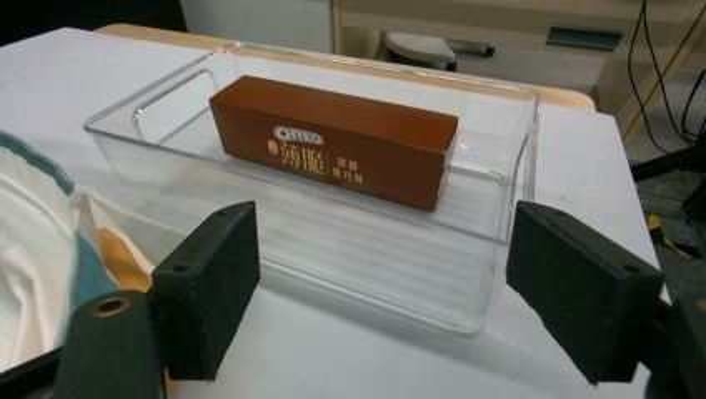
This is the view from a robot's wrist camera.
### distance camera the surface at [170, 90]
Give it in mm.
Close to 273 mm.

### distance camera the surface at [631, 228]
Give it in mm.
Close to 256 mm.

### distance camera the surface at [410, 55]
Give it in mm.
Close to 1745 mm.

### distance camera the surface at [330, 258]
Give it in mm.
Close to 237 mm.

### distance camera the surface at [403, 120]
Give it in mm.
Close to 252 mm.

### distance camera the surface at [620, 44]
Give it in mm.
Close to 1153 mm.

